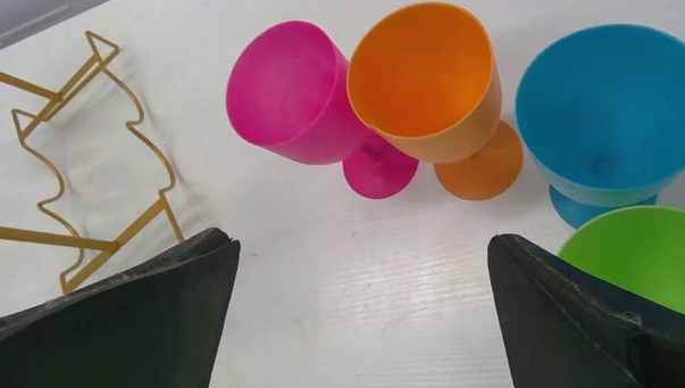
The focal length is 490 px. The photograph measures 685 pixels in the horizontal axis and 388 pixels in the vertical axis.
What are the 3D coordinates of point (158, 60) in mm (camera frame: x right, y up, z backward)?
(-228, 166, -616)

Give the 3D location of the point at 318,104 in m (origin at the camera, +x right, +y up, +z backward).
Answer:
(-0.017, 0.067, -0.364)

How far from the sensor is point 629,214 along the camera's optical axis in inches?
8.13

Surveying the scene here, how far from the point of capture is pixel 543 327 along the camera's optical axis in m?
0.10

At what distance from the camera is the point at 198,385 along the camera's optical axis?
4.75 inches

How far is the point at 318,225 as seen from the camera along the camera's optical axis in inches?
18.12

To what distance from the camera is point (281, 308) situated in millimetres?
457

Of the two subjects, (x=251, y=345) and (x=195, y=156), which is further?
(x=195, y=156)

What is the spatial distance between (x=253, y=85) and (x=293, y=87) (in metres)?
0.03

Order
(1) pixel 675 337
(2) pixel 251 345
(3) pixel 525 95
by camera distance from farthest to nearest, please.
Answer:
(2) pixel 251 345
(3) pixel 525 95
(1) pixel 675 337

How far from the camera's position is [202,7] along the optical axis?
605mm

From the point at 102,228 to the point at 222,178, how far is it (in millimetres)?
175

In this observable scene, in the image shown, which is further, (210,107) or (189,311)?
(210,107)

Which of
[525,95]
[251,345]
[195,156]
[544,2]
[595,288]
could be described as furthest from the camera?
[195,156]

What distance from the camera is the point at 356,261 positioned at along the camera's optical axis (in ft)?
1.43

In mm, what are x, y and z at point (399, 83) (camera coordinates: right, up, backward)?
(37, 72, -315)

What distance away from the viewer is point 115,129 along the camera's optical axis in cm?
62.0

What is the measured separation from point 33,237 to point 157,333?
0.40 meters

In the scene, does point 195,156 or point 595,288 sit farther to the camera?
point 195,156

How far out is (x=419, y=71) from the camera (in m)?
0.32

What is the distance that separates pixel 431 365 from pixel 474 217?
0.12 meters

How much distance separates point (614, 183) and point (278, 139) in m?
0.23

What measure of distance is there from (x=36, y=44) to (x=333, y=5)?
50.2 centimetres
